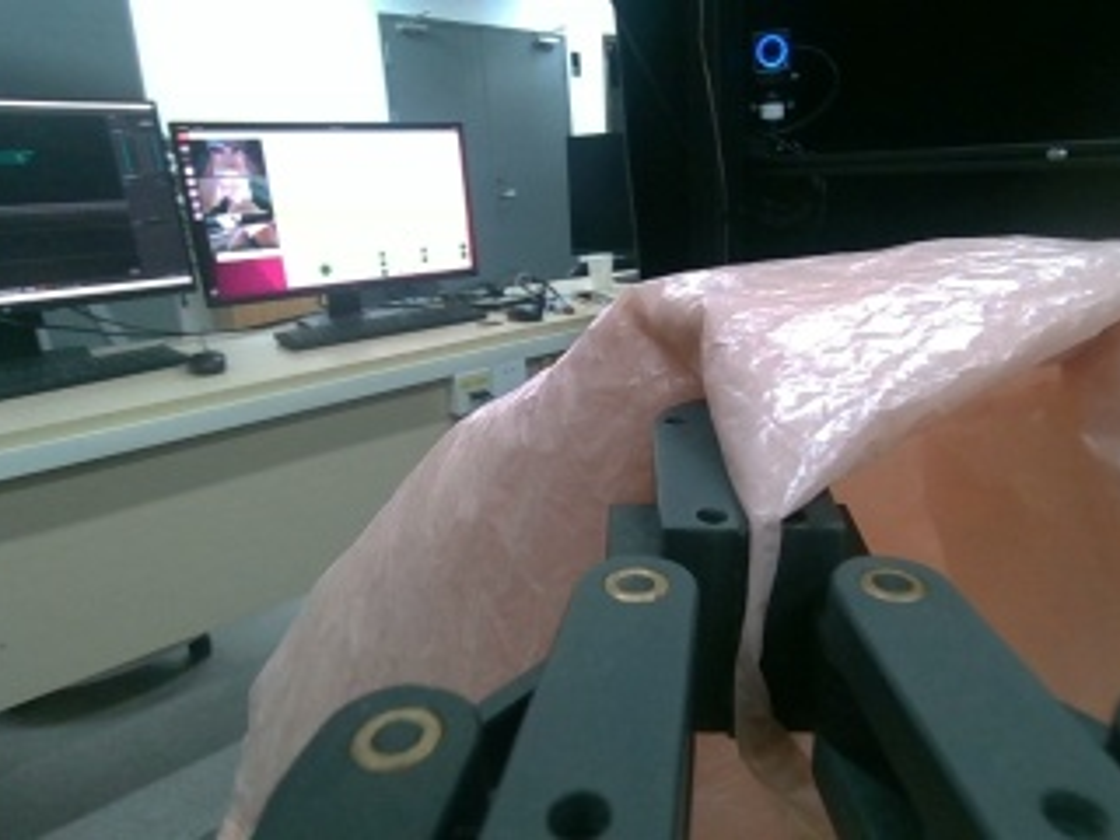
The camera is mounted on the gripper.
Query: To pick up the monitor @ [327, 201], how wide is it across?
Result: 0.35 meters
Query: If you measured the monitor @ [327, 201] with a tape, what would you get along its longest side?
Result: 0.59 meters
